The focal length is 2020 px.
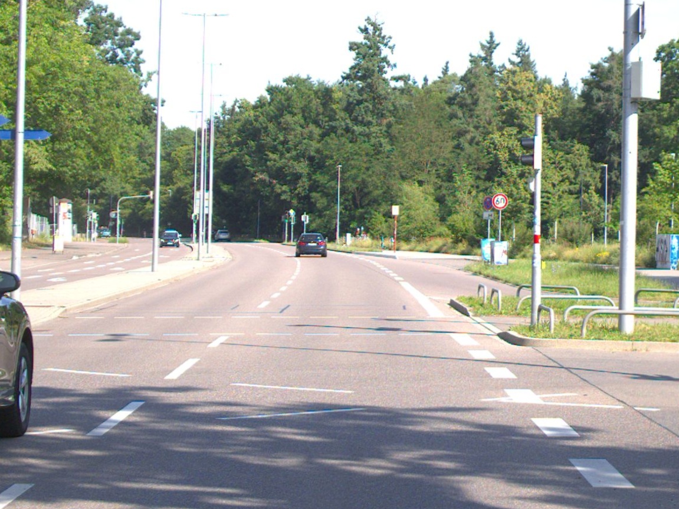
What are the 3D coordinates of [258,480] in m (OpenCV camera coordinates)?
(-0.49, 1.35, 12.13)

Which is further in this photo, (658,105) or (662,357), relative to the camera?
(658,105)

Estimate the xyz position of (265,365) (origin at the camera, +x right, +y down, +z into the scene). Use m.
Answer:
(-0.83, 1.23, 22.51)

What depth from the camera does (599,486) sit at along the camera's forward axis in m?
12.1

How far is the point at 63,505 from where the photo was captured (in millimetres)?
11051

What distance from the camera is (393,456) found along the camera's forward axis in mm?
13544

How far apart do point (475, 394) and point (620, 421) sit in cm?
263

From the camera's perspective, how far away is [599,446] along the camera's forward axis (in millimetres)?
14260

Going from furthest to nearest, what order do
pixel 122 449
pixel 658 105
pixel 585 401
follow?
1. pixel 658 105
2. pixel 585 401
3. pixel 122 449

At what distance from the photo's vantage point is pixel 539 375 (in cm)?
2122

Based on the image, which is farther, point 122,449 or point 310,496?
point 122,449

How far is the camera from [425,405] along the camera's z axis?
17.6 meters

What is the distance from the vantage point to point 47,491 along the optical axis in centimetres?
1157

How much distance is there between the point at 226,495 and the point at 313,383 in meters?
8.50

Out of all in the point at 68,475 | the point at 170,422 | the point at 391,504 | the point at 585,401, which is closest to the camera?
the point at 391,504

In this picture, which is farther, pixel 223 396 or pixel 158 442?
pixel 223 396

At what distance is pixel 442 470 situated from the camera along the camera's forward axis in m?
12.8

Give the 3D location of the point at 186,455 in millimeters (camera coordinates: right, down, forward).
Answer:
(-1015, 1327, 13491)

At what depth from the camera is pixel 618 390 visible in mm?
19366

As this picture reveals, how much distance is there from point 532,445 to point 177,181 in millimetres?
56096

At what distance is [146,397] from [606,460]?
5975 millimetres

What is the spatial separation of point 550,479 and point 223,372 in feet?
30.7

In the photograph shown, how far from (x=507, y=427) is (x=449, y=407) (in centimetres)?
175
